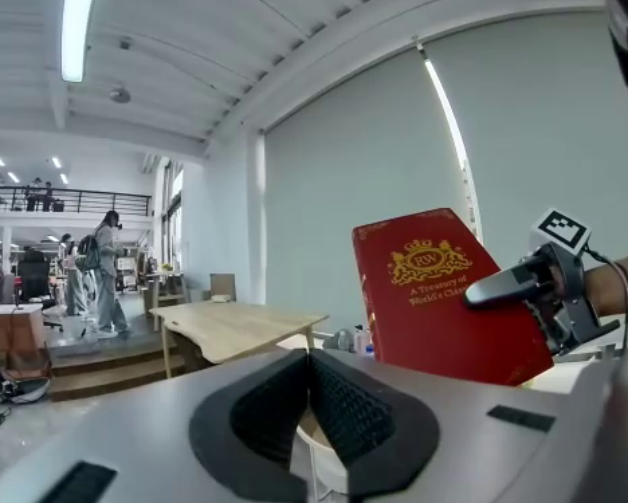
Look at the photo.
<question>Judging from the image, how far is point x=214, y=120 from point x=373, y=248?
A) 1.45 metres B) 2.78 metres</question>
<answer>B</answer>
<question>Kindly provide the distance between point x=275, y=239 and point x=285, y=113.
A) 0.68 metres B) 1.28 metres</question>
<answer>B</answer>
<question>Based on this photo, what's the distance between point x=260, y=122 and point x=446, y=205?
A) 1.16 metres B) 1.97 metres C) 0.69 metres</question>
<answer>B</answer>
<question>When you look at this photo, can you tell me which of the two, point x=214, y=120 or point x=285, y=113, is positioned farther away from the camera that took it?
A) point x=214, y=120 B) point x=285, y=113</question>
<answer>A</answer>
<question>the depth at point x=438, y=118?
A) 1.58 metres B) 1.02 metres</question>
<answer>B</answer>
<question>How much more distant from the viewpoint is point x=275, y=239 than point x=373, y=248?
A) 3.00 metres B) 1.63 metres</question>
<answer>B</answer>
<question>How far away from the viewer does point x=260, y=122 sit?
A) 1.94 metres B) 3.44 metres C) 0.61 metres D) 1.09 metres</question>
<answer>A</answer>
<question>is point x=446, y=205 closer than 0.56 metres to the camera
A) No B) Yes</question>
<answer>A</answer>
